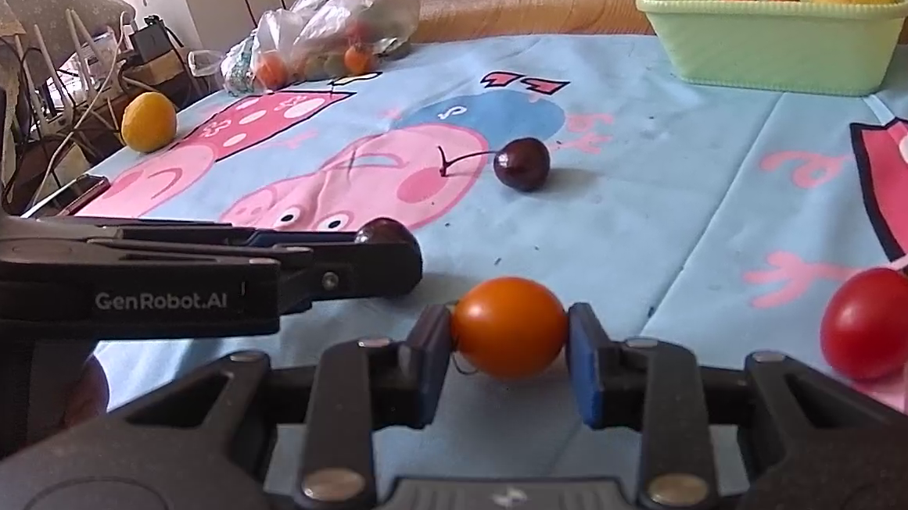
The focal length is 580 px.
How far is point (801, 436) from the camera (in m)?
0.062
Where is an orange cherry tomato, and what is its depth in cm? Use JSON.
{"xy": [510, 326], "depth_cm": 13.0}
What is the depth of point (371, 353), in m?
0.096
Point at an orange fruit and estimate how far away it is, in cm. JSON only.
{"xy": [148, 123], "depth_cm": 51.7}
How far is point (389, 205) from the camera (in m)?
0.288
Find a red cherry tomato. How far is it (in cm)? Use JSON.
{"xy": [873, 322], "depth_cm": 12.0}
